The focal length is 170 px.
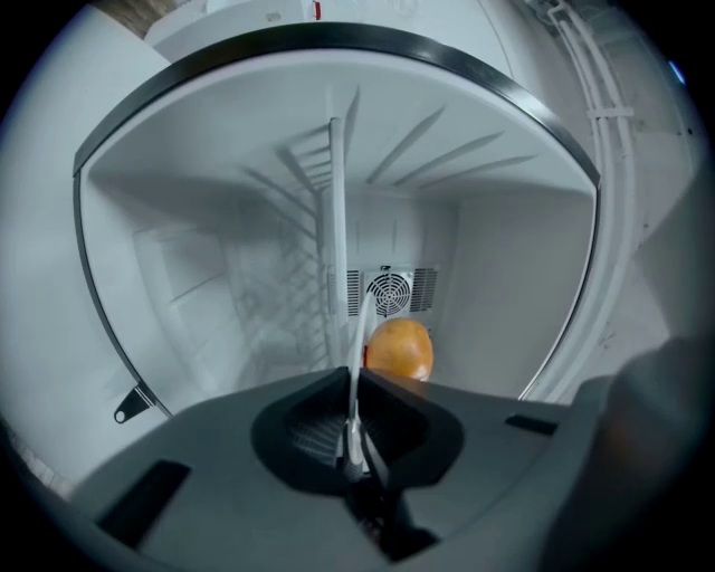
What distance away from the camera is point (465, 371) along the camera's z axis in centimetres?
26.3

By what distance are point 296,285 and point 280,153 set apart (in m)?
0.202

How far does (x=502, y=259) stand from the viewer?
0.629 feet

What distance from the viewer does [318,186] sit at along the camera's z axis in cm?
20.6

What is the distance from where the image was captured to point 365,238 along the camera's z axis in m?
0.260

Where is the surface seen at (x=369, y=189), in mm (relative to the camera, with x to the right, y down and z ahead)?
(19, -141, 225)

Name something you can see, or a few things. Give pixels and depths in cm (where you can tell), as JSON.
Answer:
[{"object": "plate", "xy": [356, 336]}, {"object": "round fan grille", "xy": [390, 294], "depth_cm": 29.1}, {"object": "food", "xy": [399, 350], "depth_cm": 13.3}]

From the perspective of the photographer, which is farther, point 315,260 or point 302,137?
point 315,260

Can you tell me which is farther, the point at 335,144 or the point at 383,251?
the point at 383,251

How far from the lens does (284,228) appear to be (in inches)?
9.32

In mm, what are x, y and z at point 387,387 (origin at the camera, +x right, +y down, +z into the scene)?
(16, 52, 79)

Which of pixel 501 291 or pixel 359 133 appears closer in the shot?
pixel 359 133

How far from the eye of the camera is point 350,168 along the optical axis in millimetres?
148

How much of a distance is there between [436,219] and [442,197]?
1.53 inches

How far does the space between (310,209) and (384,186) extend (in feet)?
0.371

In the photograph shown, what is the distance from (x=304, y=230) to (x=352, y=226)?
0.074m

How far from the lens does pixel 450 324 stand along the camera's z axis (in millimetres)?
310

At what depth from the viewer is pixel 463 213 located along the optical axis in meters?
0.251
